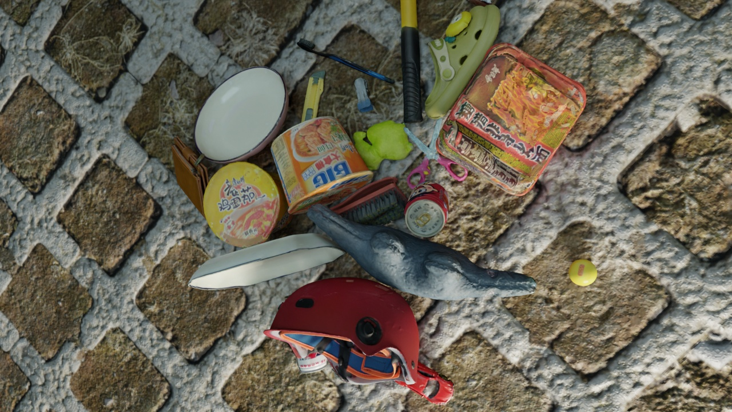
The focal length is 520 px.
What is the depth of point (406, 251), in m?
0.771
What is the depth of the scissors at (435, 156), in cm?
84.2
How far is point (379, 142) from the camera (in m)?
0.861
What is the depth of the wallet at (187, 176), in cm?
91.6
